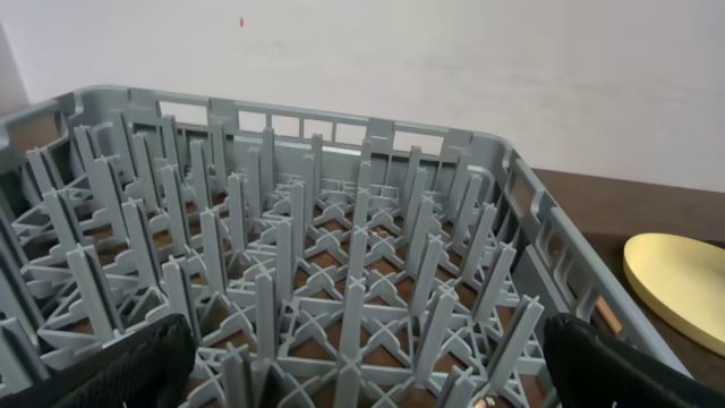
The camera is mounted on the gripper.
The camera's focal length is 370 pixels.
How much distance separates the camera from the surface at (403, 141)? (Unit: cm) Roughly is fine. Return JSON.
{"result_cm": 49}
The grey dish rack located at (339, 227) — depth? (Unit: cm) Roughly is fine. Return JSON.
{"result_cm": 40}
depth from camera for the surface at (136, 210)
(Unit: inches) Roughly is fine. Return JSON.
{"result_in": 10}
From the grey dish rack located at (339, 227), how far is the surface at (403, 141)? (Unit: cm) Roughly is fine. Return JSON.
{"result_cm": 16}
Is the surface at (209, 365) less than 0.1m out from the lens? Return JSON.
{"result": false}
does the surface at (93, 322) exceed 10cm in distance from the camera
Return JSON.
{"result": true}
